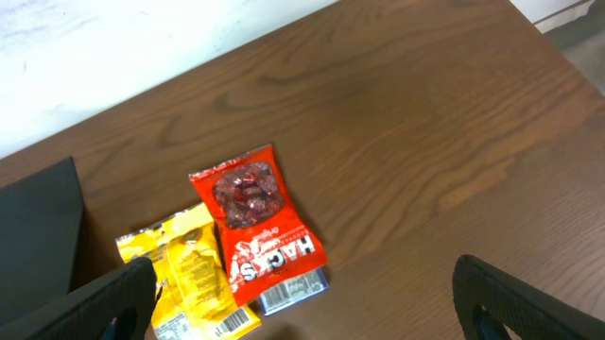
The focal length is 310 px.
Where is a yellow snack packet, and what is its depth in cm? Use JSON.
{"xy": [198, 313], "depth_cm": 32.6}
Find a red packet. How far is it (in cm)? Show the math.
Location: (271, 246)
Endpoints: (234, 159), (282, 281)
Apparent span = √((282 - 234)² + (281 - 159)²) = 131 px
True span ≈ 16.0 cm
Depth = focal length · true span / apparent span = 310 · 16.0 / 131 = 37.9 cm
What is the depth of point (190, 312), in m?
0.33
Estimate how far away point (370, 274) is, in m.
0.36
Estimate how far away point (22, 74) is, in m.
0.38
